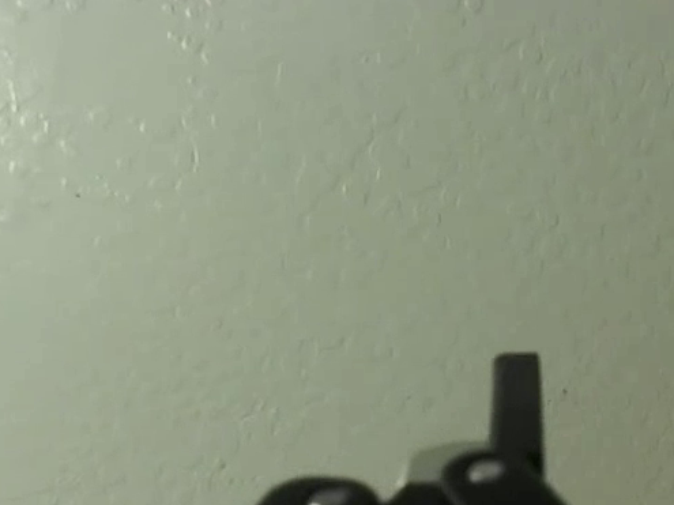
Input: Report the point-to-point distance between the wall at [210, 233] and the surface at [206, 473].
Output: 11.9 centimeters.
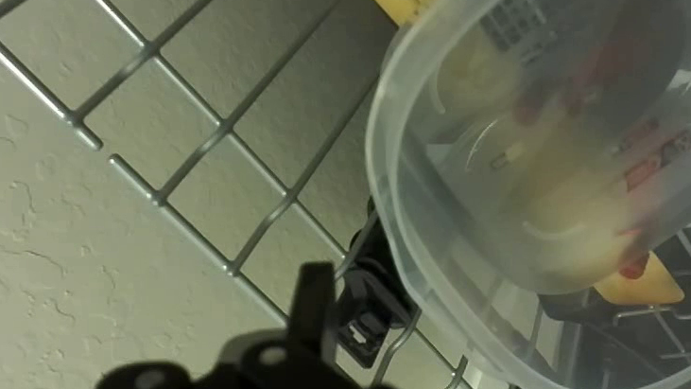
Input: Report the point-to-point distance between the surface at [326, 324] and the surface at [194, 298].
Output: 29.2 centimeters.
